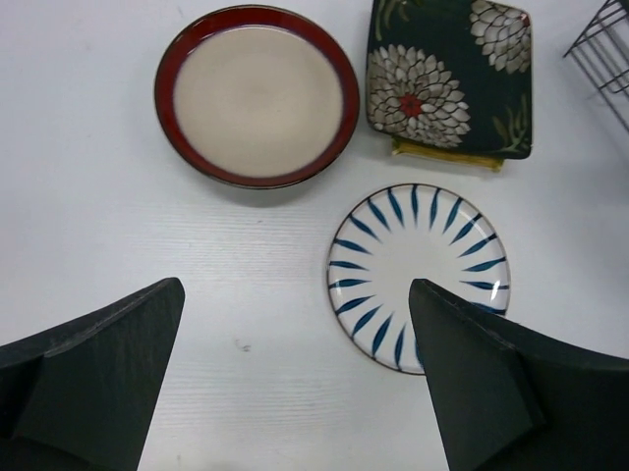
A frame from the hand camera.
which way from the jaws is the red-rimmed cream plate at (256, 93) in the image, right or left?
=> Left
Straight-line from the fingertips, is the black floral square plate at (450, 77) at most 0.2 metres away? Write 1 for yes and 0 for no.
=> 0
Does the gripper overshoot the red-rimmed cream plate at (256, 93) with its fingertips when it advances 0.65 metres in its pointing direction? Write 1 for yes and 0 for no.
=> 1
